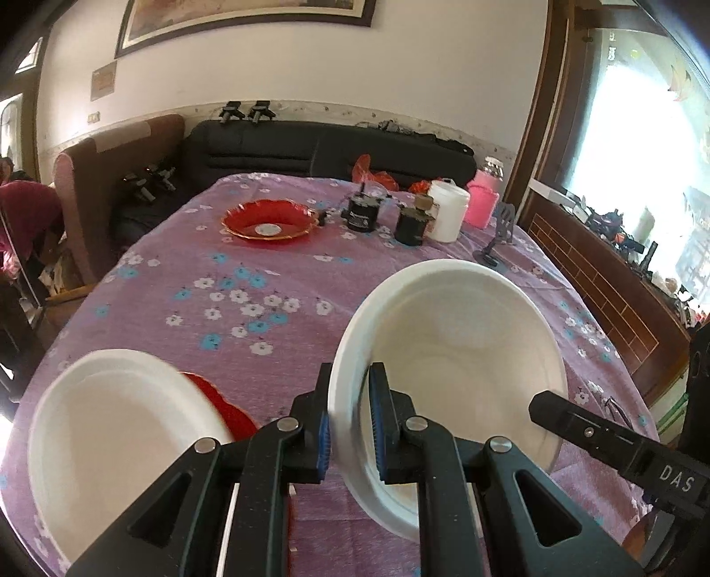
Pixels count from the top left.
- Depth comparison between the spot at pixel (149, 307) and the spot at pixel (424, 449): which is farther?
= spot at pixel (149, 307)
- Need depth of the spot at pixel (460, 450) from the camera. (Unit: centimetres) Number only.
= 6.8
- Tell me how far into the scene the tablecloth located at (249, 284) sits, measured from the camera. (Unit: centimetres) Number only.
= 32.7
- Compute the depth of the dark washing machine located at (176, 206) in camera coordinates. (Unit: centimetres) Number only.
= Not in frame.
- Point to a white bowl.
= (462, 351)
